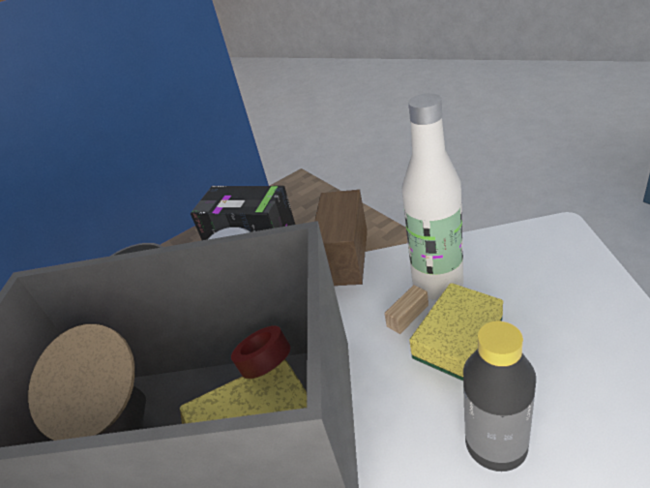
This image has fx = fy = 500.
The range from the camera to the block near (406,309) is 0.549 meters.
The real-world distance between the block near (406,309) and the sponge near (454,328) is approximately 0.060 meters.
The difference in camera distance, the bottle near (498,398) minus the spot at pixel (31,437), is -0.100 meters.
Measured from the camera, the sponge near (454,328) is 0.508 meters away.
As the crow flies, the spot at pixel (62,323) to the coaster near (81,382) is 0.142 meters.
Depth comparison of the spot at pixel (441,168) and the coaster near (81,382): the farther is the spot at pixel (441,168).
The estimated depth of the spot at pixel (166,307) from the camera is 0.507 meters.
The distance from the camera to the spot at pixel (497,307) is 0.520 meters.
